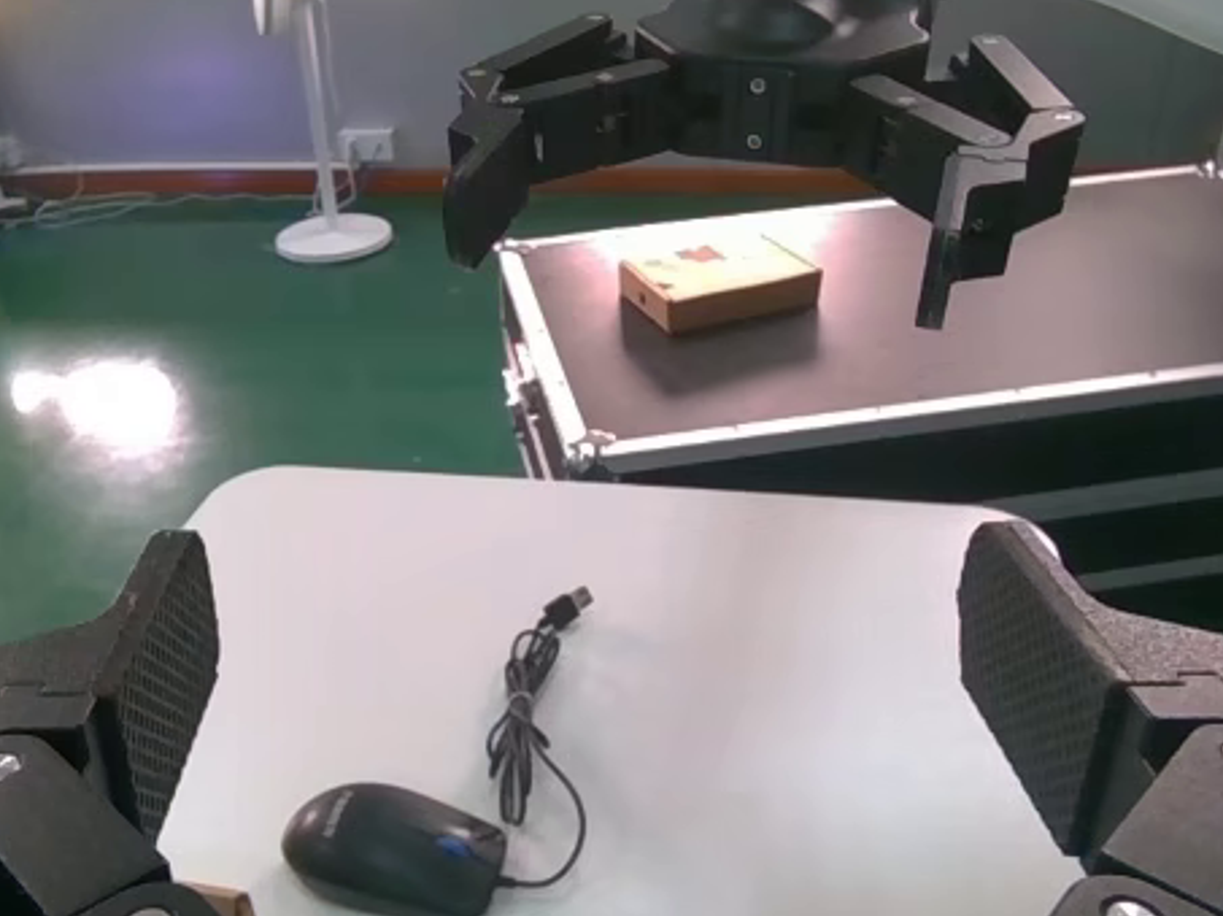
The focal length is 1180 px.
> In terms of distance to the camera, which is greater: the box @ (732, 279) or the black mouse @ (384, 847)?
The box.
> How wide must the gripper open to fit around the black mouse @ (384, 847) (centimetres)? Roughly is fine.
5 cm.
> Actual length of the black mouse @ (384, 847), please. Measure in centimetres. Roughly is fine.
10 cm.
